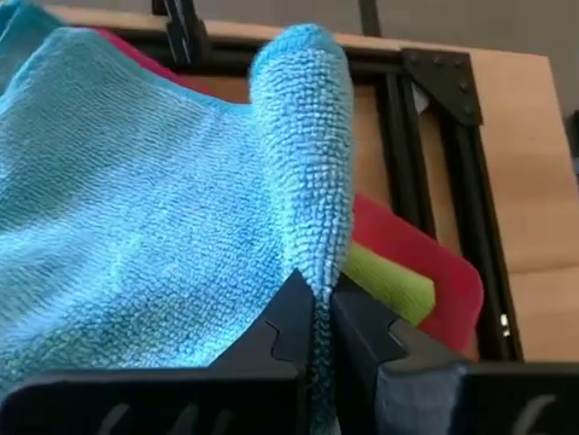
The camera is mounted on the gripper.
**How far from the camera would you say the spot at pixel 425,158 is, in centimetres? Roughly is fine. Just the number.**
29

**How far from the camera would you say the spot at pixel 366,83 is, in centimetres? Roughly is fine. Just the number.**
29

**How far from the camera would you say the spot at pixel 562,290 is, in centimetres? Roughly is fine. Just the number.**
32

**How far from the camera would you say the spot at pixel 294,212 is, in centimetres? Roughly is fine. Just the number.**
11

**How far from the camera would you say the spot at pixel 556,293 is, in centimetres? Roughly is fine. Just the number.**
32

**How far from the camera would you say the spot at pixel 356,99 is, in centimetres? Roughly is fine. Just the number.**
29

